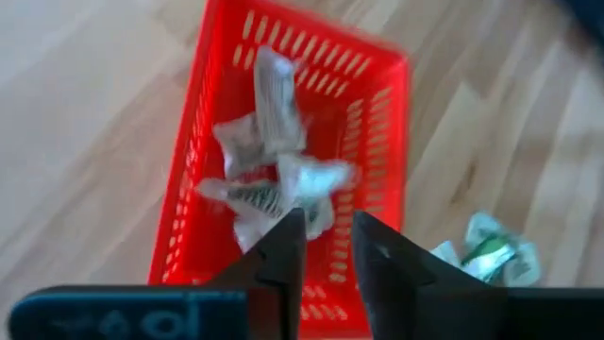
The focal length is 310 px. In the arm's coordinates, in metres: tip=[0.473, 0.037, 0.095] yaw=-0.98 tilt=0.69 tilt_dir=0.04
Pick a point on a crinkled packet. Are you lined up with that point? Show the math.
Crinkled packet: pixel (281, 128)
Spot straight below the gripper: (264, 233)
Error right in the picture ≈ 0.003 m
Error up in the picture ≈ 0.060 m
Picture right, in the arm's axes = (cos(yaw), sin(yaw)) = (cos(-0.98), sin(-0.98)) = (0.557, -0.830)
Picture up, in the arm's axes = (-sin(yaw), cos(yaw)) = (0.830, 0.557)
Move = error right × picture right + error up × picture up = 0.003 × (0.557, -0.830) + 0.060 × (0.830, 0.557) = (0.051, 0.031) m
New position = tip + move = (0.473, 0.037) + (0.051, 0.031) = (0.524, 0.068) m
Length of the move = √(0.051² + 0.031²) = 0.060 m
Lined up (within 0.02 m)? 0.060 ≥ 0.02, so no
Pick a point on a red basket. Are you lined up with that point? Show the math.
Red basket: pixel (353, 72)
Spot straight below the gripper: (264, 233)
Error right in the picture ≈ 0.043 m
Error up in the picture ≈ 0.098 m
Picture right, in the arm's axes = (cos(yaw), sin(yaw)) = (cos(-0.98), sin(-0.98)) = (0.557, -0.830)
Picture up, in the arm's axes = (-sin(yaw), cos(yaw)) = (0.830, 0.557)
Move = error right × picture right + error up × picture up = 0.043 × (0.557, -0.830) + 0.098 × (0.830, 0.557) = (0.105, 0.019) m
New position = tip + move = (0.473, 0.037) + (0.105, 0.019) = (0.578, 0.056) m
Length of the move = √(0.105² + 0.019²) = 0.107 m
Lined up (within 0.02 m)? 0.107 ≥ 0.02, so no
